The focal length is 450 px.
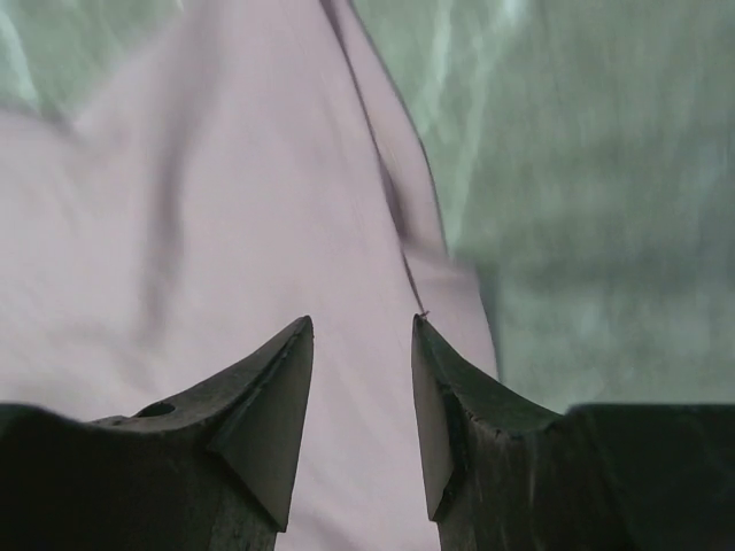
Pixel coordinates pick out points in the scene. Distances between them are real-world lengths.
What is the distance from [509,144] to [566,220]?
0.04 metres

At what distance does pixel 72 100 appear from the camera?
0.818 ft

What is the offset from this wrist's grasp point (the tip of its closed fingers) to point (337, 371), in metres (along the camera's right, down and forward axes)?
(-0.016, 0.034, 0.094)

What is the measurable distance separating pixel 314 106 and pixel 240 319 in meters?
0.12

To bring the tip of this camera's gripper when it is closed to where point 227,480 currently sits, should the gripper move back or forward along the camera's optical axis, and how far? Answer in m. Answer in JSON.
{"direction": "back", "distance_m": 0.081}

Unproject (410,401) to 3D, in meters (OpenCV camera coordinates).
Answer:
(0.018, 0.067, 0.235)

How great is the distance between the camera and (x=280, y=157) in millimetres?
225

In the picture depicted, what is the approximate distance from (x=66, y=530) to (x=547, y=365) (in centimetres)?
20.6

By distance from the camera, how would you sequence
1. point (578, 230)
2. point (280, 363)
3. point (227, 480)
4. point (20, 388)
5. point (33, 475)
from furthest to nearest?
point (20, 388), point (578, 230), point (280, 363), point (227, 480), point (33, 475)

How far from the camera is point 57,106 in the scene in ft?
0.83

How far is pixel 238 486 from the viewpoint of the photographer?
0.241 ft

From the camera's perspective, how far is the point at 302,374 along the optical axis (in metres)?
0.13

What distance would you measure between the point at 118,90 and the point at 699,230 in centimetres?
28.9

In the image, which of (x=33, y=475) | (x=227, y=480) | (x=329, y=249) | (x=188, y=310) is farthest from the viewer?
(x=188, y=310)

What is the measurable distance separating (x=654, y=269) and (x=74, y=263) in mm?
316

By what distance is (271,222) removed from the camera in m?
0.23

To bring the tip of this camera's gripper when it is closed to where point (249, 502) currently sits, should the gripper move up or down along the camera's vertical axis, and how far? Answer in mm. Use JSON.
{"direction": "down", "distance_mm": 23}

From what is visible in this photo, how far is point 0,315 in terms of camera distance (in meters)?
0.30

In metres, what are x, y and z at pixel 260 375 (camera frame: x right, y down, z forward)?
(-0.025, 0.022, 0.095)

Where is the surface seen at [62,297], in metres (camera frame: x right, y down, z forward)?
(-0.199, 0.016, 0.283)

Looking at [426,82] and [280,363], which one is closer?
[280,363]

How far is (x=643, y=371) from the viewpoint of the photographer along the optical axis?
7.95 inches

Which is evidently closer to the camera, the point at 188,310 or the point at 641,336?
the point at 641,336

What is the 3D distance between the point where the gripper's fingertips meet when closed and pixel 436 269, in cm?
7.8

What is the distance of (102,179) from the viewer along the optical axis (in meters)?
0.26

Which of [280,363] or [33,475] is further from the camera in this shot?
[280,363]
